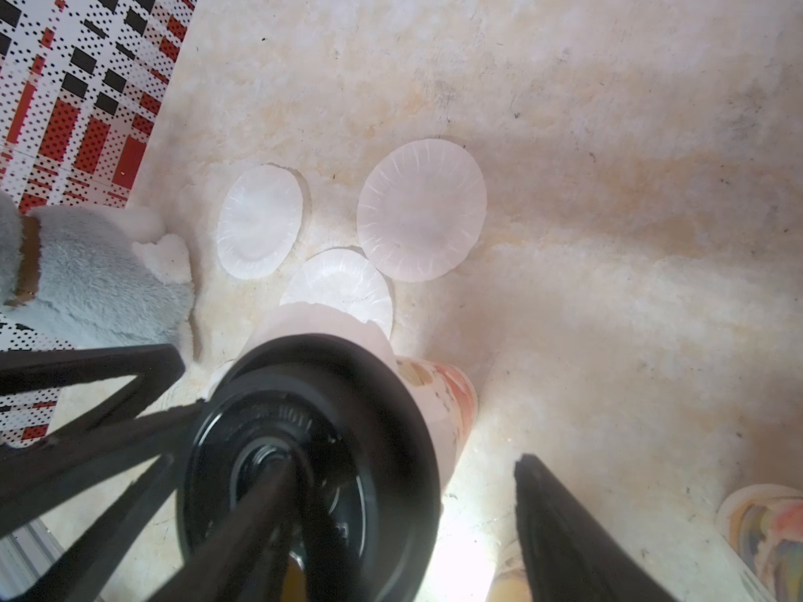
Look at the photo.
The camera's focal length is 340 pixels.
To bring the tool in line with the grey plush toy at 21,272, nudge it left.
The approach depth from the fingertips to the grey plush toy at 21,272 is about 19 centimeters.
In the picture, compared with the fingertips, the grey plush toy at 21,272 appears higher.
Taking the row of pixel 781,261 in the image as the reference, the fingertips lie below it.
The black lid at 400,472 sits 1 centimeter from the gripper's fingertips.
